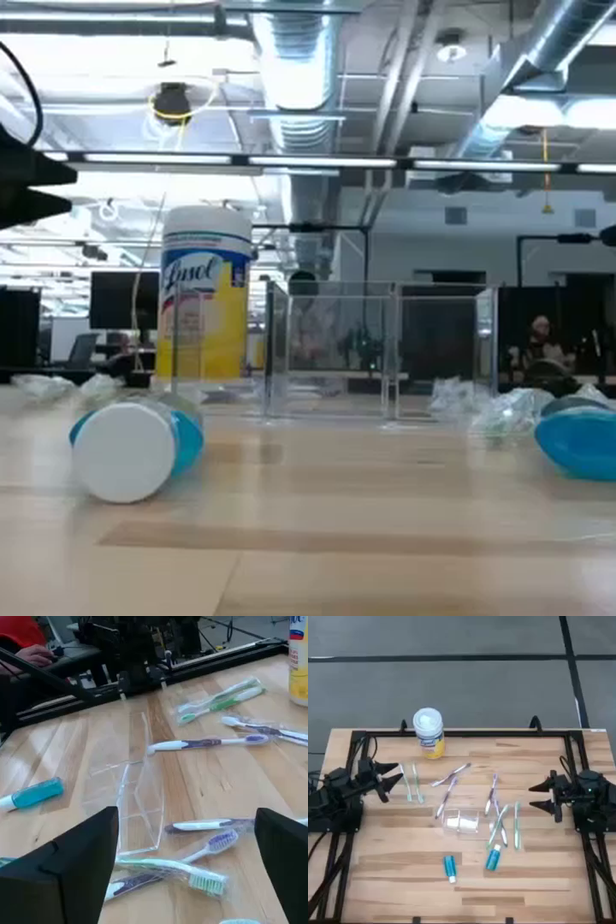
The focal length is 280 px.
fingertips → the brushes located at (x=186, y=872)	15.2 cm
